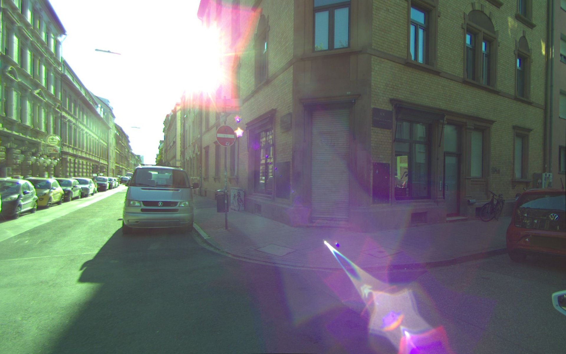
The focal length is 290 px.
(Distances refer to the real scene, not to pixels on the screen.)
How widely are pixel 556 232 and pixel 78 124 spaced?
1749 inches

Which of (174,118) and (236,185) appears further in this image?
(174,118)

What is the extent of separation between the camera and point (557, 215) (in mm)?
5171

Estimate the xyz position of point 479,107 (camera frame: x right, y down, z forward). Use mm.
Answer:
(7301, -2588, 10931)

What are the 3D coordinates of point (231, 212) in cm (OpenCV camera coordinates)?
(-199, 118, 1084)

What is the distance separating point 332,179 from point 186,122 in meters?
28.2

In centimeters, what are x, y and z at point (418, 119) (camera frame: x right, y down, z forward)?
(468, -202, 1020)

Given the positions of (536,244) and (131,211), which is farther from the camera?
(131,211)

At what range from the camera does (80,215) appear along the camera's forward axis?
1019 cm

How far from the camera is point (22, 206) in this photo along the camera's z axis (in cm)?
1327

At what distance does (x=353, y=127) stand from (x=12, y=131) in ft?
74.3

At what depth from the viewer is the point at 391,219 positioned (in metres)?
8.39

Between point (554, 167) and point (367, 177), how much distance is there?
14181mm

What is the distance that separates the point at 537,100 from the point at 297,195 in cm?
1318

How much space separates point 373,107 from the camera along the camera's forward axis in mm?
8032

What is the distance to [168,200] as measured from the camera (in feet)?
25.4

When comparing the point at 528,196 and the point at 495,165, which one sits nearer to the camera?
the point at 528,196

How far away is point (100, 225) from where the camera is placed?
8.13 meters

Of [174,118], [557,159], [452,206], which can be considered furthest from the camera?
[174,118]

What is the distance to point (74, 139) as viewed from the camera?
34.8 metres

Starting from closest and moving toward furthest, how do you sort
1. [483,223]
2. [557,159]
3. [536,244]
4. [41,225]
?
1. [536,244]
2. [41,225]
3. [483,223]
4. [557,159]

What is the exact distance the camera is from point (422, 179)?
995 cm

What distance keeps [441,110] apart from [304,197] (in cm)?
526
